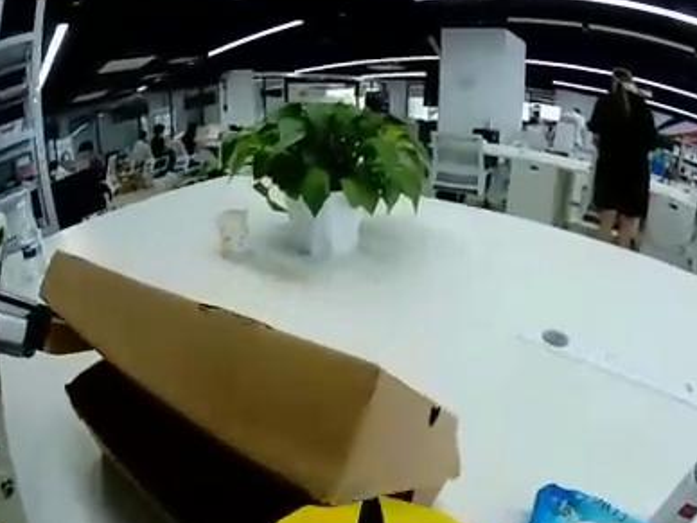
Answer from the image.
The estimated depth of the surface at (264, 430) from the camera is 9.3 cm.
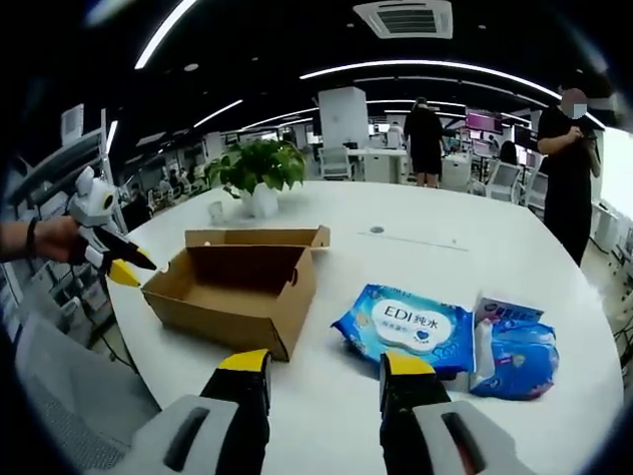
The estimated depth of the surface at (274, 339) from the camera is 22.2 cm.
